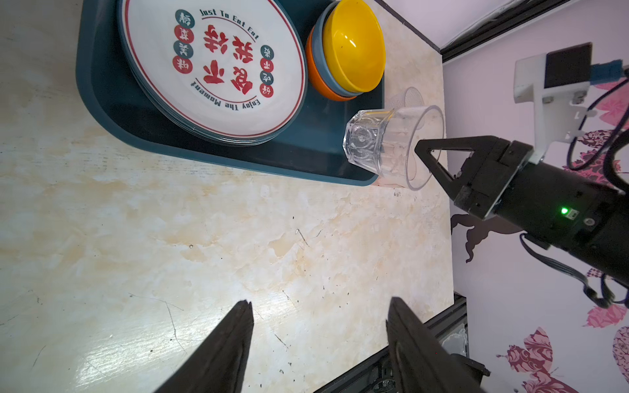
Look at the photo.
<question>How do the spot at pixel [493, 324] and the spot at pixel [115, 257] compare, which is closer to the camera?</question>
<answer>The spot at pixel [115, 257], I think.</answer>
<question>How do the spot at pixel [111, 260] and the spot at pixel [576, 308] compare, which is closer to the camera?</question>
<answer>The spot at pixel [111, 260], I think.</answer>
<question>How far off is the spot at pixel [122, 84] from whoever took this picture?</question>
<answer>It's 222 millimeters away.</answer>
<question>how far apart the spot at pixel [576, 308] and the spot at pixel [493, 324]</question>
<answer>About 186 millimeters, straight-line.</answer>
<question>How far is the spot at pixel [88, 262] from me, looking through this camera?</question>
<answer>About 206 millimeters.</answer>
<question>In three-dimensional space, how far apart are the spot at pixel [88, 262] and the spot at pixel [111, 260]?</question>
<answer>Estimated: 16 millimeters.</answer>
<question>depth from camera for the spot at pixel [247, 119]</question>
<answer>The spot at pixel [247, 119] sits about 269 millimeters away.</answer>
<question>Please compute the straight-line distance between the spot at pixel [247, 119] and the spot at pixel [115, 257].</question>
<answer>~191 millimeters</answer>
